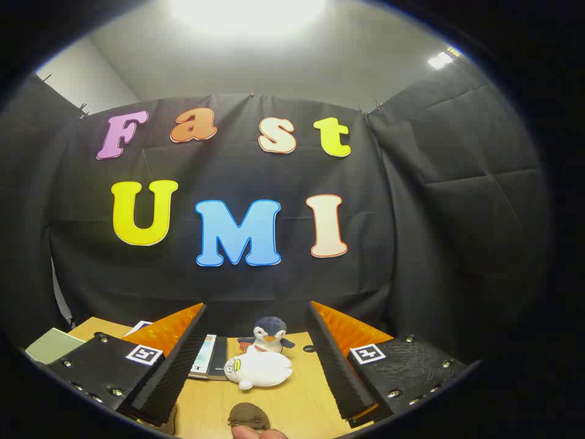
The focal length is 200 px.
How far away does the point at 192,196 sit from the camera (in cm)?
77.9

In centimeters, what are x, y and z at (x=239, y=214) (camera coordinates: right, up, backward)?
(-22.2, 2.6, -82.7)

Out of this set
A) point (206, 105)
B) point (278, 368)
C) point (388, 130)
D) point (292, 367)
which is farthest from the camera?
point (388, 130)

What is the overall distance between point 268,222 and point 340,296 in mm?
542

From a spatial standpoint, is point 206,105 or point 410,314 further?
point 206,105

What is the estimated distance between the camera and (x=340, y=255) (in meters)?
0.92

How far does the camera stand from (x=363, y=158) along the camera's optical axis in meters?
1.05

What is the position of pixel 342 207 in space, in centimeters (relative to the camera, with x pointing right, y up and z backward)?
(24.6, 7.0, -95.5)

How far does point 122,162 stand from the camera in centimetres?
68.6

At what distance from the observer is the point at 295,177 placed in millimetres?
920

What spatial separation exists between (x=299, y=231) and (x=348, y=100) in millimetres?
1463

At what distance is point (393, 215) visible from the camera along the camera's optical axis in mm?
1014

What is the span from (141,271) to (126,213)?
31.1cm

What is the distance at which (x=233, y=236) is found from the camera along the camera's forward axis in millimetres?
805

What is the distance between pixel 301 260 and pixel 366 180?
59.5 cm

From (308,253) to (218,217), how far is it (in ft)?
1.40

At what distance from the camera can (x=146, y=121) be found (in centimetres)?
74.9

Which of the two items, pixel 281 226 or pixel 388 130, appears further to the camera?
pixel 388 130

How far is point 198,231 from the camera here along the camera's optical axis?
769 millimetres

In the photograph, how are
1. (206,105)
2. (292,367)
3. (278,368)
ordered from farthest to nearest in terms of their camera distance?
(206,105), (292,367), (278,368)

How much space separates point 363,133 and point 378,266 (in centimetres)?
88.9

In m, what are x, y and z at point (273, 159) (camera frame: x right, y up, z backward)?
(-0.083, 0.326, -0.906)

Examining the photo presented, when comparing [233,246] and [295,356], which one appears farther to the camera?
[233,246]
